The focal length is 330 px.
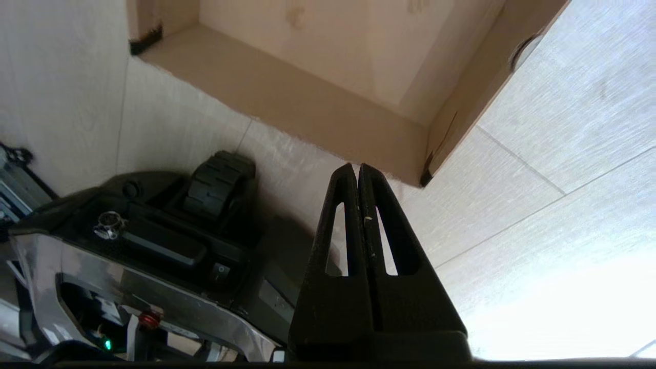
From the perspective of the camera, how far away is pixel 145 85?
503mm

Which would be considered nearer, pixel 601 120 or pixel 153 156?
pixel 601 120

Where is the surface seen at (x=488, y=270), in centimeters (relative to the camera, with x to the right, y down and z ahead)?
(26.3, 14.2, 55.9)

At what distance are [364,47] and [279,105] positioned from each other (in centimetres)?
11.6

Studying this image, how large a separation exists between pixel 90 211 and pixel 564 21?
535 mm

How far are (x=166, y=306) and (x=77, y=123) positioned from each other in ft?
1.380

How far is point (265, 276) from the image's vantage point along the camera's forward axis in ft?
1.302

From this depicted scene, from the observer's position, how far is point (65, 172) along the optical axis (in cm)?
71.2

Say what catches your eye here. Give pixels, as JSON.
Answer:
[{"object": "shoebox", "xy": [430, 148]}]

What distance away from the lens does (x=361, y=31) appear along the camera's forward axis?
363mm

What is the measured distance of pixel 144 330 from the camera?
1.886ft

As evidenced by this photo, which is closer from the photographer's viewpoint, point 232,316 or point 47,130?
point 232,316

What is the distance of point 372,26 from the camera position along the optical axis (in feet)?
1.172

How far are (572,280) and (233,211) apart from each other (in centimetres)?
52.8

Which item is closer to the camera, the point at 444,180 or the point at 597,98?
the point at 597,98

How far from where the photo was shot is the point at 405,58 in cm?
36.9

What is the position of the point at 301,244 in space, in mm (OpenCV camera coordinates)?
(-48, 97, 553)

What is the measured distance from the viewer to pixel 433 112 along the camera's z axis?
0.400m
